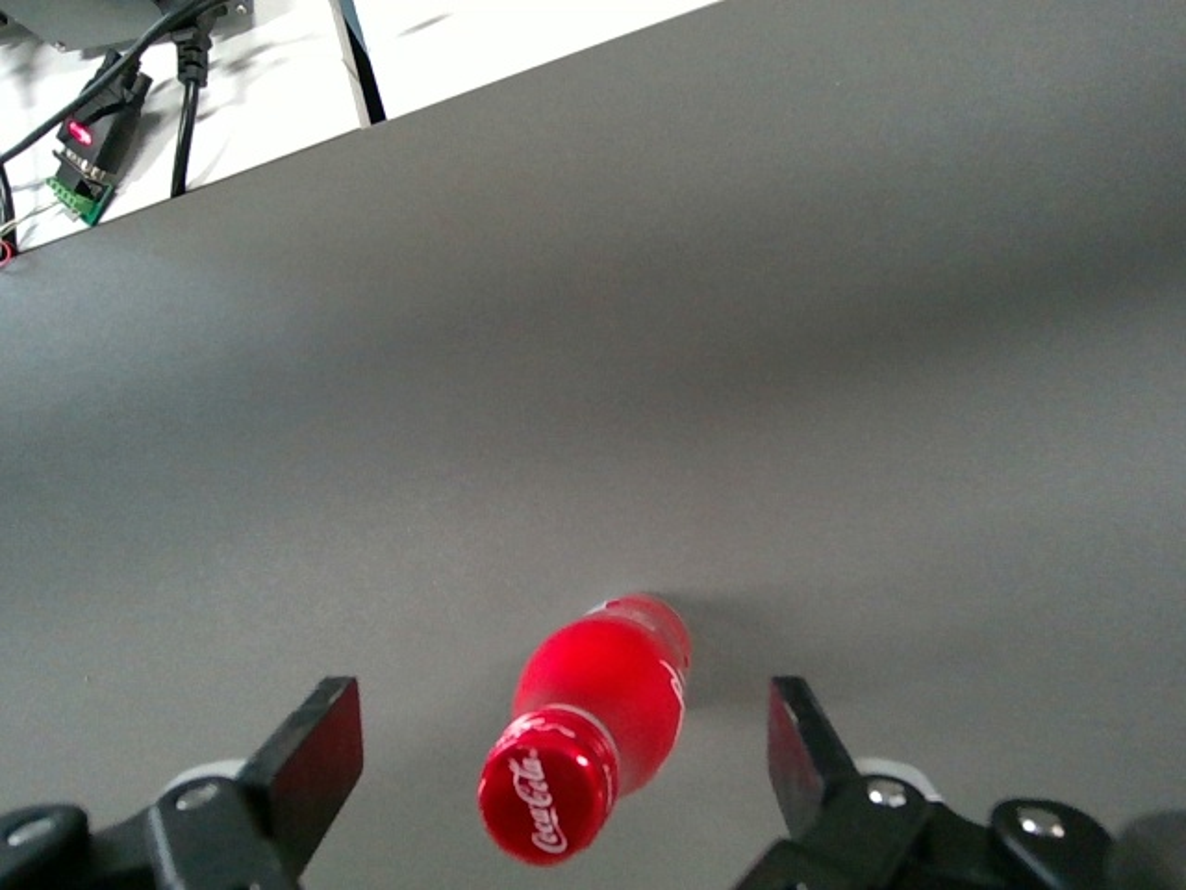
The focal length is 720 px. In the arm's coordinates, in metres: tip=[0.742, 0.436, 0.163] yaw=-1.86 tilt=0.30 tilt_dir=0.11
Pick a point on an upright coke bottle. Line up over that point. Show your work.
Upright coke bottle: at (605, 718)
Going straight down, the gripper lands at: (583, 664)
Offset right in the image: about 0.008 m
Offset up in the image: about -0.011 m
Image right, in the arm's axes = (cos(yaw), sin(yaw)) = (cos(-1.86), sin(-1.86)) = (-0.285, -0.958)
Image up, in the arm's axes = (-sin(yaw), cos(yaw)) = (0.958, -0.285)
Move = offset right * image right + offset up * image up = 0.008 * (-0.285, -0.958) + (-0.011) * (0.958, -0.285) = (-0.013, -0.005) m
New position = tip + move = (0.742, 0.436) + (-0.013, -0.005) = (0.729, 0.431) m
Distance to move = sqrt((-0.013)^2 + (-0.005)^2) = 0.014 m
Lined up before the move (within 0.02 m)? 0.014 < 0.02, so yes
